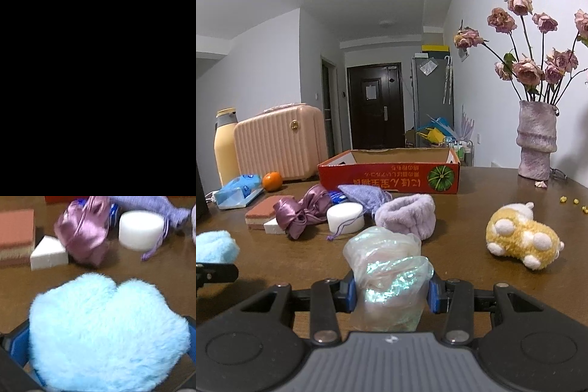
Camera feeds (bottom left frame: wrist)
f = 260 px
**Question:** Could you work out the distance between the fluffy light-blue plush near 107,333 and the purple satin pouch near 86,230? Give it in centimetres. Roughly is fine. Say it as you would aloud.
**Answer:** Eighteen centimetres.

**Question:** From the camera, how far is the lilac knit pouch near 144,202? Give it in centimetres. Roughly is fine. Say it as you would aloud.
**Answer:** Thirty-five centimetres.

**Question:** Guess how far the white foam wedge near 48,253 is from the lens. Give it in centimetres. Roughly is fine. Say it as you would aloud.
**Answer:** Twenty-nine centimetres.

